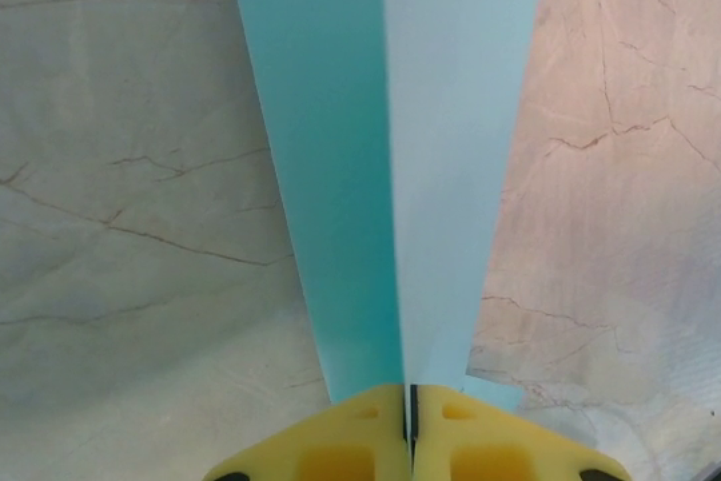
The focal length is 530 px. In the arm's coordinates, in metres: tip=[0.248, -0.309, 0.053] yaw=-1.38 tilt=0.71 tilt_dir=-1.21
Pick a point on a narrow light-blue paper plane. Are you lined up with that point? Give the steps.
Narrow light-blue paper plane: at (390, 161)
Spot straight below the gripper: (312, 334)
Error right in the image ≈ 0.019 m
Error up in the image ≈ 0.038 m
Image right, in the arm's axes = (cos(yaw), sin(yaw)) = (cos(-1.38), sin(-1.38)) = (0.190, -0.982)
Image up, in the arm's axes = (-sin(yaw), cos(yaw)) = (0.982, 0.190)
Move = error right × image right + error up × image up = 0.019 × (0.190, -0.982) + 0.038 × (0.982, 0.190) = (0.041, -0.011) m
Target = tip + move = (0.248, -0.309) + (0.041, -0.011) = (0.289, -0.320) m
Distance to move = √(0.041² + (-0.011)²) = 0.042 m
Lined up (within 0.02 m)? 0.042 ≥ 0.02, so no
